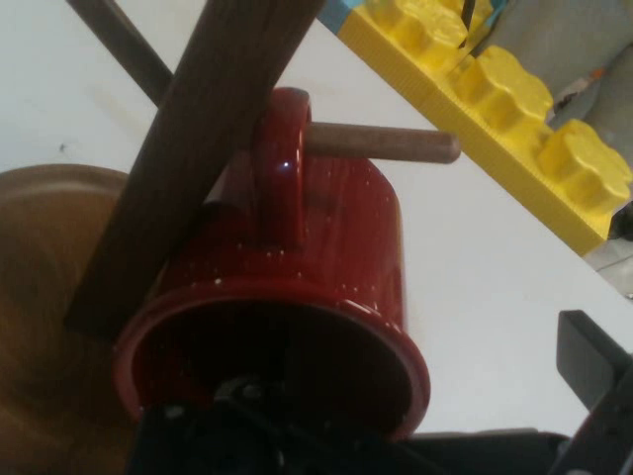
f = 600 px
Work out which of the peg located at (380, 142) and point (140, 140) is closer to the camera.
the peg located at (380, 142)
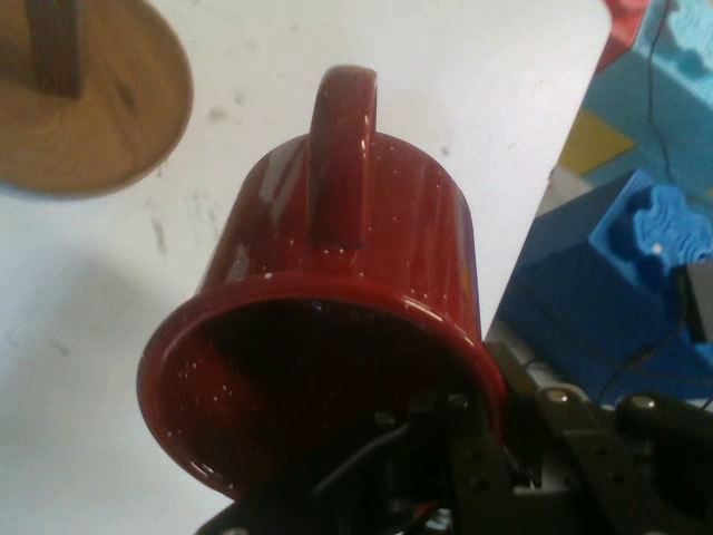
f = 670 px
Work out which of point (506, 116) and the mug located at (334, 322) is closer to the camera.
the mug located at (334, 322)
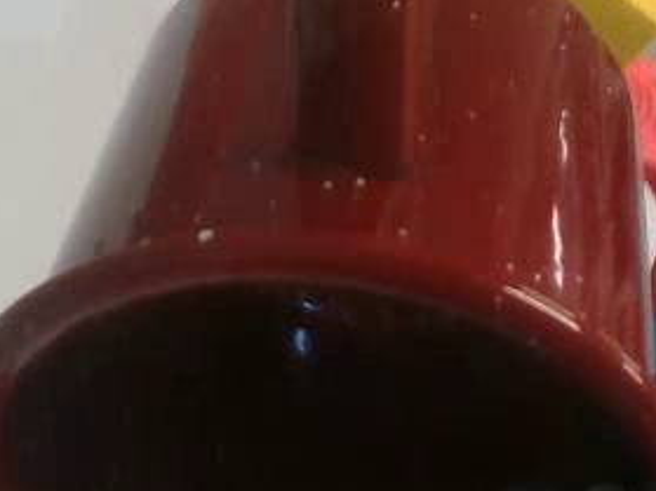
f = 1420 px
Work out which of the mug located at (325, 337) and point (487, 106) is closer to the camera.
point (487, 106)
